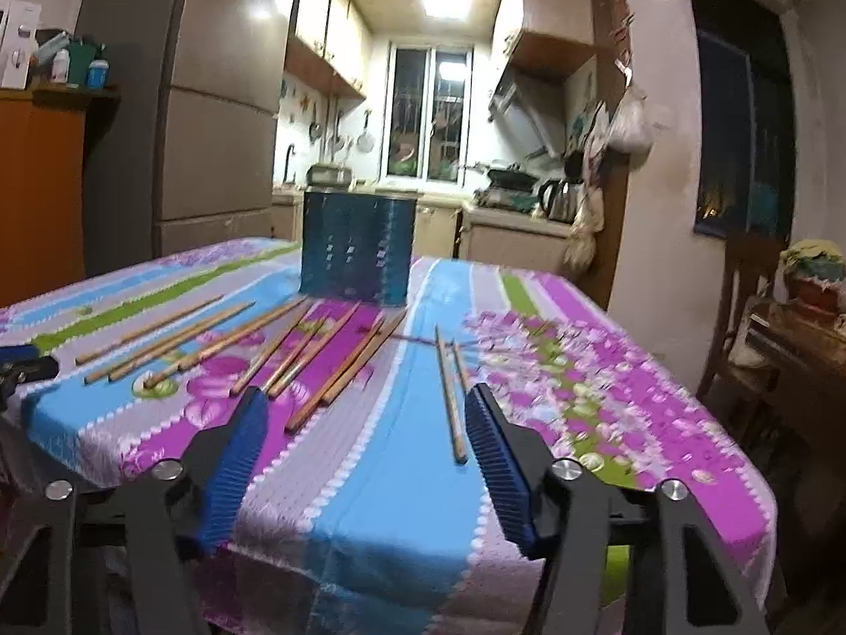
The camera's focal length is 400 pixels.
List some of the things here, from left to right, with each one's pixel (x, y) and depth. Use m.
1. white bottle: [61, 62]; 0.649 m
2. wooden chopstick: [139, 358]; 0.299 m
3. wooden chopstick: [183, 365]; 0.295 m
4. wooden chopstick: [456, 429]; 0.245 m
5. range hood: [524, 106]; 2.002 m
6. electric kettle: [559, 199]; 1.653 m
7. white plastic bag: [629, 132]; 1.107 m

